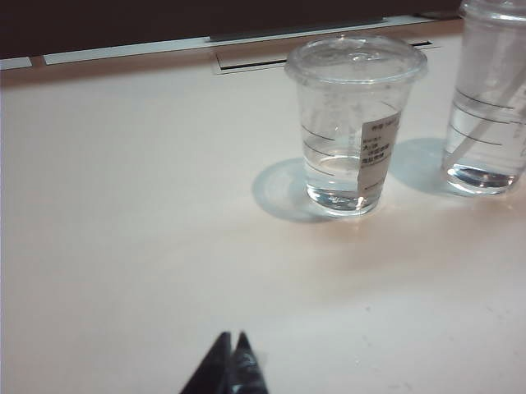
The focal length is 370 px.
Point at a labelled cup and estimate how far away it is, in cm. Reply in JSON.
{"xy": [353, 123], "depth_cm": 25.2}
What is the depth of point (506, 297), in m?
0.24
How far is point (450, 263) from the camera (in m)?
0.27
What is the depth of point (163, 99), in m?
0.53
